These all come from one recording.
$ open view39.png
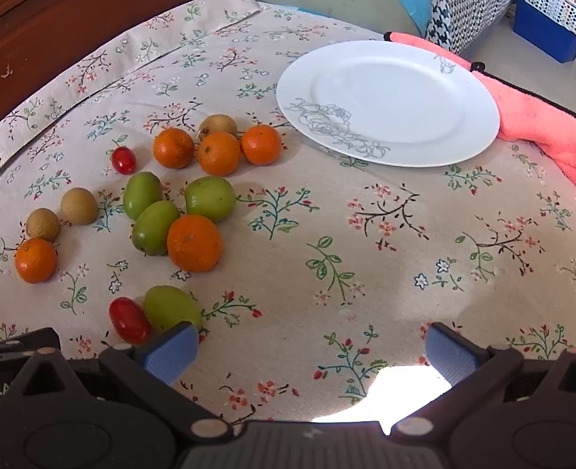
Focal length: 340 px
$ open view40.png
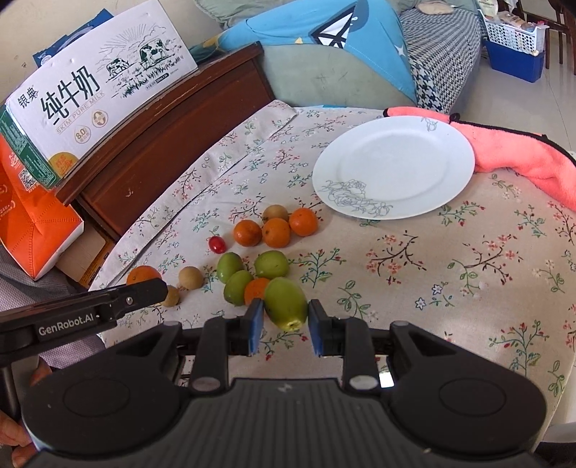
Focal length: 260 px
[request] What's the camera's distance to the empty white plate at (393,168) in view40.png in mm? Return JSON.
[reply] {"answer_mm": 306}
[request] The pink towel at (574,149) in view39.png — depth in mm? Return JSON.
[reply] {"answer_mm": 246}
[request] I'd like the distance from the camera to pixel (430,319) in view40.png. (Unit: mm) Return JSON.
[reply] {"answer_mm": 187}
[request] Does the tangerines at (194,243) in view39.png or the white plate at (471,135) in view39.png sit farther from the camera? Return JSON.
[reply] {"answer": "white plate"}
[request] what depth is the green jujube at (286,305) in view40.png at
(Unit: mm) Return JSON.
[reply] {"answer_mm": 138}
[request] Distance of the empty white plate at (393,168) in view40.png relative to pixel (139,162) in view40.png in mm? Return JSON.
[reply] {"answer_mm": 401}
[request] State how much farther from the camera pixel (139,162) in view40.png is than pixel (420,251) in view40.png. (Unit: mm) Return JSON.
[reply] {"answer_mm": 180}
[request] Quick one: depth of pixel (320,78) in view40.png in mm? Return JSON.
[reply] {"answer_mm": 468}
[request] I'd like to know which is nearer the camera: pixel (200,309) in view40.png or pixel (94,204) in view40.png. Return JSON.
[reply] {"answer": "pixel (200,309) in view40.png"}
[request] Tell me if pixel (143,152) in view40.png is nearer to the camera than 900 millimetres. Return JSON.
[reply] {"answer": true}
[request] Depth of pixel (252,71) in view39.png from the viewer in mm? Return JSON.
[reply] {"answer_mm": 346}
